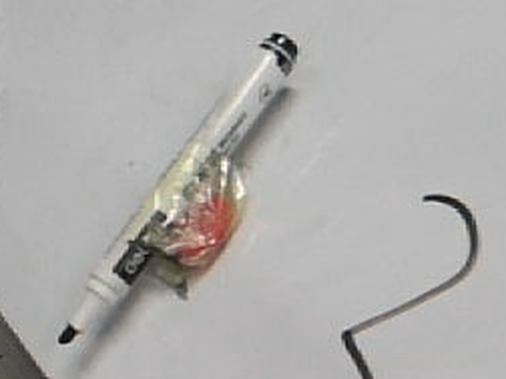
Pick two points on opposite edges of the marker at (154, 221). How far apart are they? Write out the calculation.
Physical size ≈ 13.7 cm
Edge pixels: (62, 344), (290, 41)
Size in pixels = √((290 − 62)² + (344 − 41)²) = 379 px
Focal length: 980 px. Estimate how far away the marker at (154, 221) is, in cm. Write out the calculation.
Depth = focal length × physical size ÷ size in pixels = 980 × 13.7 ÷ 379 = 35.4 cm
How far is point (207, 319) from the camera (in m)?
0.342
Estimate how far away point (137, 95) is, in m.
0.435
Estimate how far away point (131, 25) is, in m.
0.465
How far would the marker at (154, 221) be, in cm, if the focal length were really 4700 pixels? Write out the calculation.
Depth = focal length × physical size ÷ size in pixels = 4700 × 13.7 ÷ 379 = 169.9 cm
